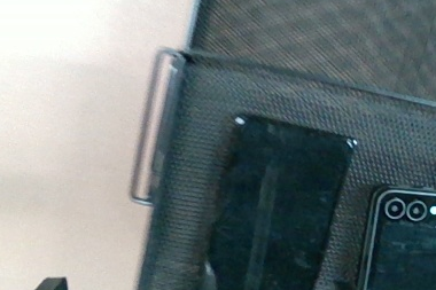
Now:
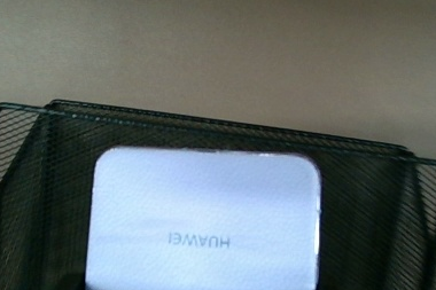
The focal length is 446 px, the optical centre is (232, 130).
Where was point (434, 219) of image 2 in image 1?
out of view
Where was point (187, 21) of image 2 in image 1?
out of view
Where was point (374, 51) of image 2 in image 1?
out of view
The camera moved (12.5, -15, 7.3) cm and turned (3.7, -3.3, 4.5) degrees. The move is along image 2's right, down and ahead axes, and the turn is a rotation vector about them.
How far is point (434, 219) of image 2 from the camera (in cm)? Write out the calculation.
In image 1: out of view, so can't triangulate
Estimated depth: about 24.5 cm
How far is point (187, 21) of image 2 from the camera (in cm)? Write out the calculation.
In image 1: out of view, so can't triangulate
Estimated depth: about 29.1 cm
